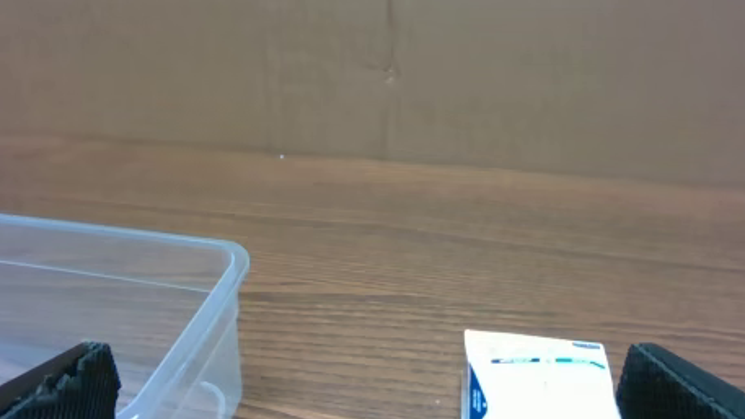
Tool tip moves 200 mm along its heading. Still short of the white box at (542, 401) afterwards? no
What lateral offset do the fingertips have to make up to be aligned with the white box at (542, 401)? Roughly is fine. Best guess: 93 mm right.
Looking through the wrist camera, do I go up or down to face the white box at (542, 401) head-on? The gripper should go down.
